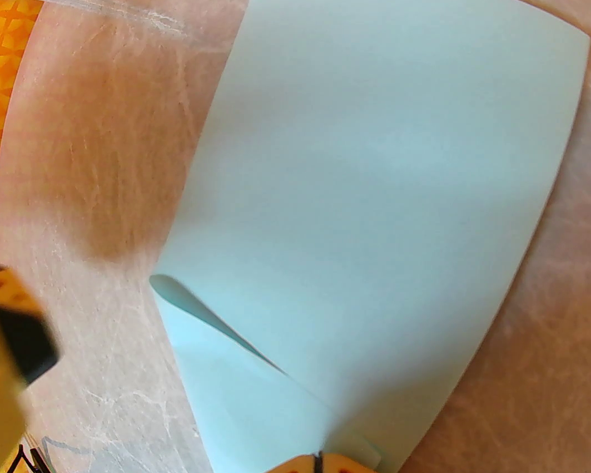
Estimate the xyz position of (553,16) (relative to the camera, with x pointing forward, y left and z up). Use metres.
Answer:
(0.054, -0.056, 0.051)

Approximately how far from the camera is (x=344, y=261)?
0.08 metres

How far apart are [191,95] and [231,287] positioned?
67 millimetres

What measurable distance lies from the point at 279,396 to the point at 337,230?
0.156 ft

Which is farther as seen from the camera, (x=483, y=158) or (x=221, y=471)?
(x=221, y=471)

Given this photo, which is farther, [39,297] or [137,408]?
[39,297]

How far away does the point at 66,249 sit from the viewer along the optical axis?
18.5 cm

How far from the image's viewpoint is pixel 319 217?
88 mm

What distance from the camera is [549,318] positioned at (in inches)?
2.29

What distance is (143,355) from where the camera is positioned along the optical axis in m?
0.14

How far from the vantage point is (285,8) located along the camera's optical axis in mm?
96

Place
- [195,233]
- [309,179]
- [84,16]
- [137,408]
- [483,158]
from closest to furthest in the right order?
[483,158] → [309,179] → [195,233] → [137,408] → [84,16]

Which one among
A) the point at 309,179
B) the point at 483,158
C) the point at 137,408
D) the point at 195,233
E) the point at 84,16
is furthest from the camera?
the point at 84,16

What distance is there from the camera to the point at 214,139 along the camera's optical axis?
110 mm

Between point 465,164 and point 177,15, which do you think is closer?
point 465,164

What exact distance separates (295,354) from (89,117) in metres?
0.17

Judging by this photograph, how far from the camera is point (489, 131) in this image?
65 millimetres

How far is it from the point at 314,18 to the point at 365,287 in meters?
0.07

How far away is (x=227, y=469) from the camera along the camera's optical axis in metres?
0.11

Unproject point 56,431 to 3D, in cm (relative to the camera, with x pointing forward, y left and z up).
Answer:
(24.1, 21.6, -16.5)

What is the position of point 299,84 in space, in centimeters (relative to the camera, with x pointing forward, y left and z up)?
(9.2, -0.1, 4.0)

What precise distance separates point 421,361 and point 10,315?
10.3cm

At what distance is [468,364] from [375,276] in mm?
28
